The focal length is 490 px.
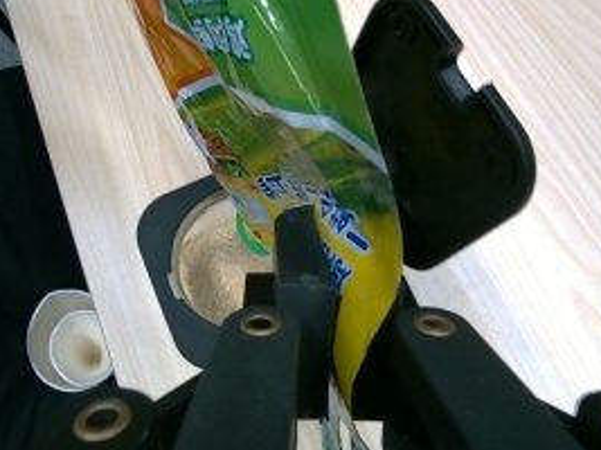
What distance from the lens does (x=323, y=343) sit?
85 mm

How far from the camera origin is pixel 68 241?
0.389 m

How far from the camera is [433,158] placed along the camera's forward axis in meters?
0.146

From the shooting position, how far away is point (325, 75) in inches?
3.01

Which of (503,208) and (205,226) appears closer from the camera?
(503,208)

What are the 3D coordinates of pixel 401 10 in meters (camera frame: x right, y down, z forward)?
(0.028, -0.061, 0.138)

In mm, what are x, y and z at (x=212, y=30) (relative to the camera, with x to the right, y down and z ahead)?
(-15, -34, 83)

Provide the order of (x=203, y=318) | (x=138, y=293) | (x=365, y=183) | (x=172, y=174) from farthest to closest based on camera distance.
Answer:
(x=172, y=174) → (x=138, y=293) → (x=203, y=318) → (x=365, y=183)

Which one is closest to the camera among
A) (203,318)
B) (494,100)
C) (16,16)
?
(494,100)

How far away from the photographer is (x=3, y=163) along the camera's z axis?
37.2 cm

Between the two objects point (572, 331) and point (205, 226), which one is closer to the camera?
point (205, 226)

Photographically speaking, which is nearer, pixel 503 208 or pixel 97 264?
pixel 503 208

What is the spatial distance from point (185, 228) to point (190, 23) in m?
0.114

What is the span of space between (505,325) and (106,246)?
22.2 cm

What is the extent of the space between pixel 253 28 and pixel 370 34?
0.084m

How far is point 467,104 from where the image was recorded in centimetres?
12.7

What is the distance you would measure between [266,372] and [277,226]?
0.044 meters

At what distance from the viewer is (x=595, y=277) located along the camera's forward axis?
278 millimetres

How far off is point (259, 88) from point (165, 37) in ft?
0.097

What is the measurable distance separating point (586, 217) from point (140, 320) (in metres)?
0.258

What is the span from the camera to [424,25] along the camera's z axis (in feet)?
0.439

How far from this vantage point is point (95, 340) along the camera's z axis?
0.412 m

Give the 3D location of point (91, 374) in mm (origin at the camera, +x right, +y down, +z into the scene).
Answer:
(-174, 124, 398)
